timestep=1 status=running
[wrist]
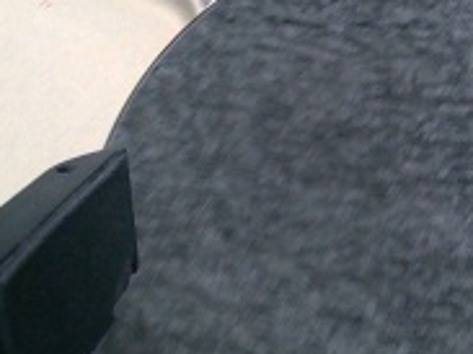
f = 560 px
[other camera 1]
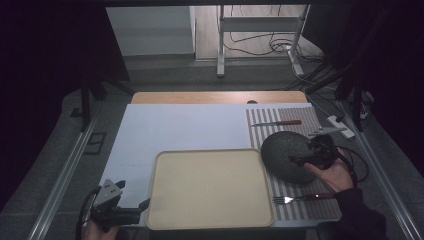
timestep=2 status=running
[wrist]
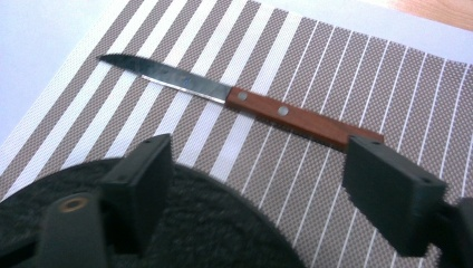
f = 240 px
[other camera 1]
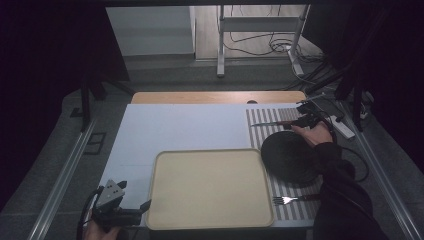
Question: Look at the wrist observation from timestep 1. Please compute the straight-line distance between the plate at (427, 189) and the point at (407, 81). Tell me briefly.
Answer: My estimate is 1.5 inches.

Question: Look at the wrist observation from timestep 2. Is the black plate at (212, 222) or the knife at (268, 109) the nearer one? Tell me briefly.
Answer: That would be the black plate.

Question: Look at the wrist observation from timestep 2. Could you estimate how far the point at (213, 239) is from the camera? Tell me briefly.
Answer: Close to 4.9 inches.

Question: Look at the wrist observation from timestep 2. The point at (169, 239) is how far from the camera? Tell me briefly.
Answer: About 5.0 inches.

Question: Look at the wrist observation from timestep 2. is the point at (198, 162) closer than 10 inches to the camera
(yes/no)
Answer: yes

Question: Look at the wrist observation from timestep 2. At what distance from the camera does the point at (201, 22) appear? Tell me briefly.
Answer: It's roughly 7.4 inches from the lens.

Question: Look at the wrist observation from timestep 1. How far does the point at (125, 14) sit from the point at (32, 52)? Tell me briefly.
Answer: Roughly 1.6 inches in a straight line.

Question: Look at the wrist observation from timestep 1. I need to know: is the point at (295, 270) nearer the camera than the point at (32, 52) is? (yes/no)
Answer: yes

